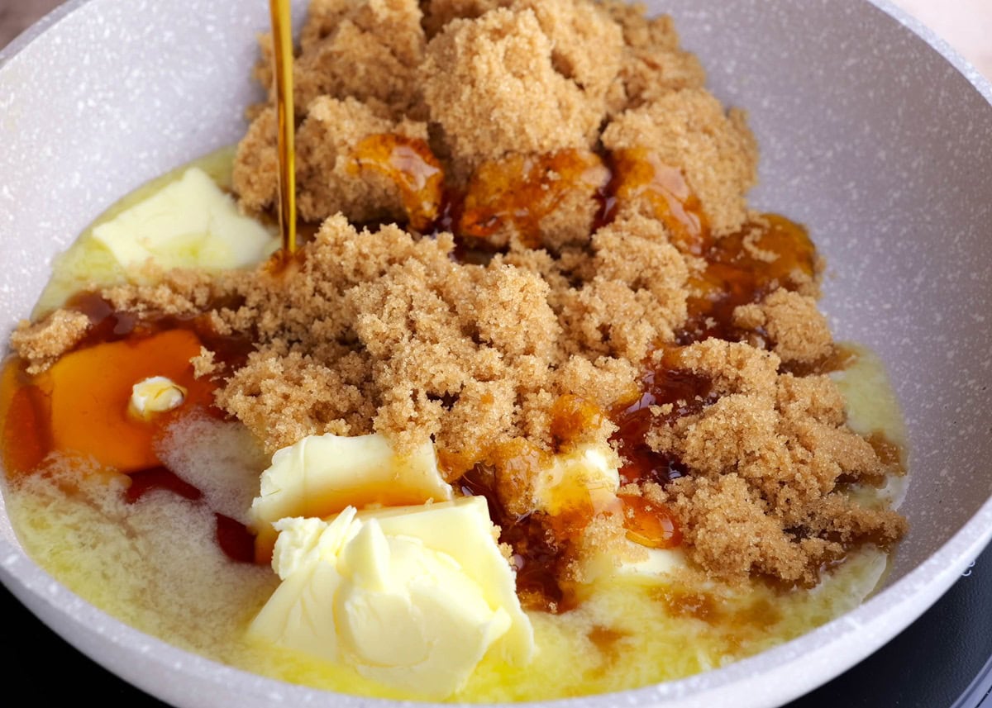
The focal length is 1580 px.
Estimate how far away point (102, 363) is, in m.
0.357
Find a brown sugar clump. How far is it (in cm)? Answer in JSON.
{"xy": [767, 470], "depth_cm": 32.9}
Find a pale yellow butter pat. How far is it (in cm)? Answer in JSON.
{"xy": [398, 594], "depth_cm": 29.5}
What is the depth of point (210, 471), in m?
0.341
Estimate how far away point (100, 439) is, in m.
0.344
